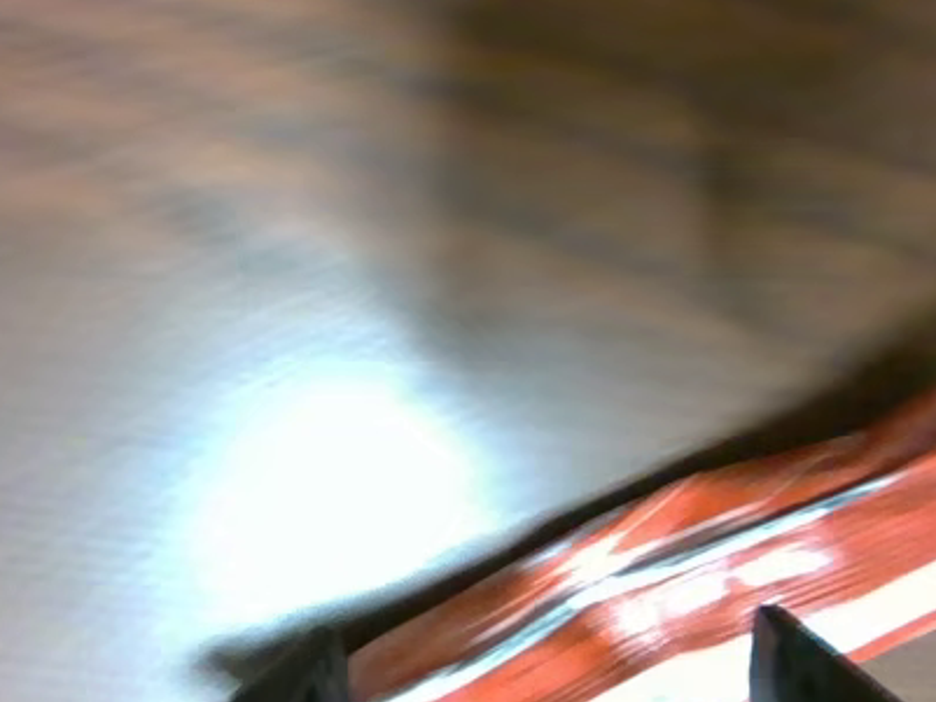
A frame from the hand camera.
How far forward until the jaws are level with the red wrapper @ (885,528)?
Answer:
Estimated 0.048 m.
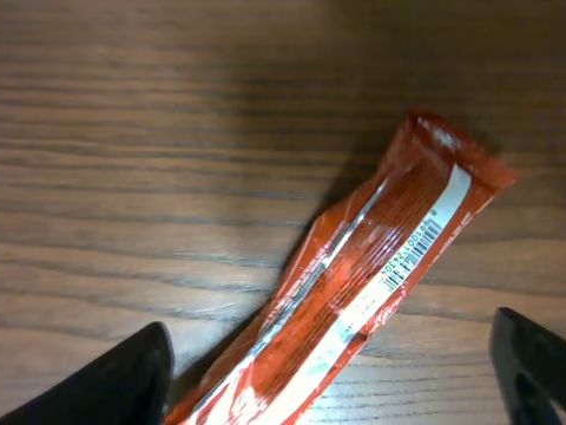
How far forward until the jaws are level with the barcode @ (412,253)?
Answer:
Estimated 0.053 m.
